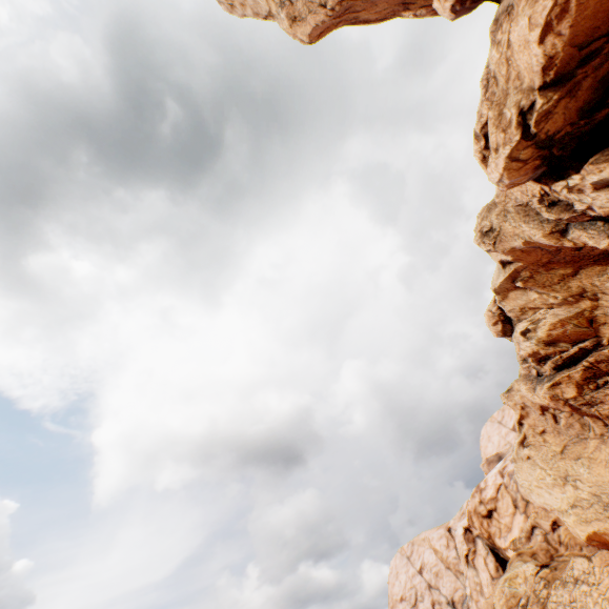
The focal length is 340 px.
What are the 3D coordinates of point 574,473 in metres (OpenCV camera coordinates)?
(25.60, 16.00, 32.03)

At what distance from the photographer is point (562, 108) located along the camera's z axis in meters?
11.2

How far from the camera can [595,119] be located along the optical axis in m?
11.2

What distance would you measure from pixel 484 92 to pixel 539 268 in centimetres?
1300

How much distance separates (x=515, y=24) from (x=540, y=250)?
46.3 ft

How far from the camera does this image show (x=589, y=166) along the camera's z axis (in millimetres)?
12001

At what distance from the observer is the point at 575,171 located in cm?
1273

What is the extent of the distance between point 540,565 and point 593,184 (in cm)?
4361

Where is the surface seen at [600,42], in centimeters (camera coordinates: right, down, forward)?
(860, -763, 973)

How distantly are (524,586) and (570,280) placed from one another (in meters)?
34.9

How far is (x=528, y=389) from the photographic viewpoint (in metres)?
32.7

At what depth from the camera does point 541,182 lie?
1500cm

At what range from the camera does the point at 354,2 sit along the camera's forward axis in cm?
1534

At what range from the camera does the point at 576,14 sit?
9.15 metres

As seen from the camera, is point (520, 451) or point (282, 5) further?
point (520, 451)

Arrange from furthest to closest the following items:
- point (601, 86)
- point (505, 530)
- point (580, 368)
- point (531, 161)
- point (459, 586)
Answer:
point (459, 586) → point (505, 530) → point (580, 368) → point (531, 161) → point (601, 86)

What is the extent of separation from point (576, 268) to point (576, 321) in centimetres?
492

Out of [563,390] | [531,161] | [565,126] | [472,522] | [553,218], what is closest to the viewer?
[565,126]

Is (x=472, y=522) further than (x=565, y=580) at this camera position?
Yes

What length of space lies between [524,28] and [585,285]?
18.0 meters

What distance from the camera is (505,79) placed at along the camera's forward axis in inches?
510

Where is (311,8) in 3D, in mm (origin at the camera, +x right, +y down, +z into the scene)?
(371, -14683, 16575)

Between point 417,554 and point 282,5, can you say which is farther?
point 417,554
